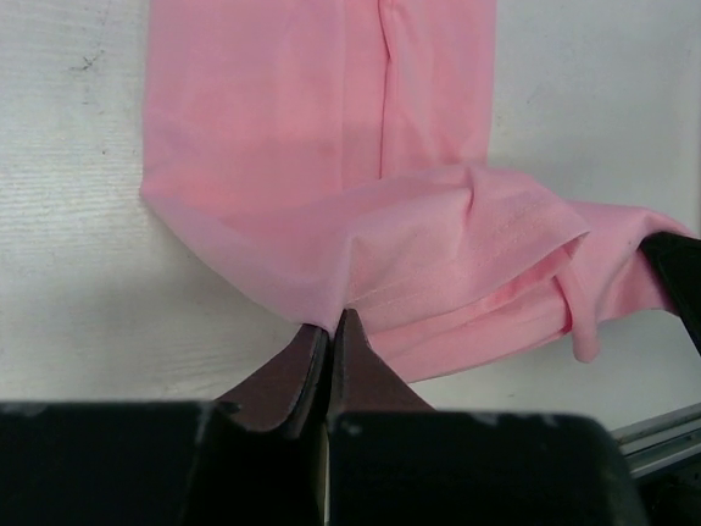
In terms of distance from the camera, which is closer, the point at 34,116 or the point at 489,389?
the point at 34,116

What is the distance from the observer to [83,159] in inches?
9.97

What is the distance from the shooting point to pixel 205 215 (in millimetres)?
273

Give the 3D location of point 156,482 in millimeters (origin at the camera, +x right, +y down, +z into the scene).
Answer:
(-12, 14, 30)

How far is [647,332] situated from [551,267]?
1.038ft

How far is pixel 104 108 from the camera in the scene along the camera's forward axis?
0.840 ft

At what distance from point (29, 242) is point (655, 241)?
312 mm

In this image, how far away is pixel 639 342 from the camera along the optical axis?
17.39 inches

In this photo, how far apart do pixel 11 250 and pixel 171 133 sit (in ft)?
0.331

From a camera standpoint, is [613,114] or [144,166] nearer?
[144,166]

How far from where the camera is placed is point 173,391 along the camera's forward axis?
0.276 meters

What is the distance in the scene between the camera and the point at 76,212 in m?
0.252

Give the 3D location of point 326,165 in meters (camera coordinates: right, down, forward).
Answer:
(-0.016, -0.063, 0.309)

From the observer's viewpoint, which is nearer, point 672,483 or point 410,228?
point 410,228

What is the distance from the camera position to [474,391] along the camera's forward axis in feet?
1.201

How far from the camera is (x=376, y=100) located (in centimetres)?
32.3

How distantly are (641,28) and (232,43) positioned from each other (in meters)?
0.379

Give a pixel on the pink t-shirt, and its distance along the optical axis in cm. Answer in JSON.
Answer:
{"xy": [334, 195], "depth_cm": 30.6}
